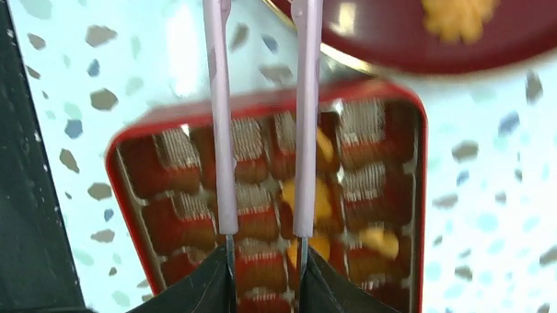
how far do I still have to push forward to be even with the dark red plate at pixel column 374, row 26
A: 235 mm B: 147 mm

B

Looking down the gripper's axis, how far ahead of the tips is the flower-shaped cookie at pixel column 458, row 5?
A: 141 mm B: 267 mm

A

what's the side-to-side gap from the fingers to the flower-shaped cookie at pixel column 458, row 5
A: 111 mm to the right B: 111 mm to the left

A

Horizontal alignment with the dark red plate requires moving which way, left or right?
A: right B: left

A

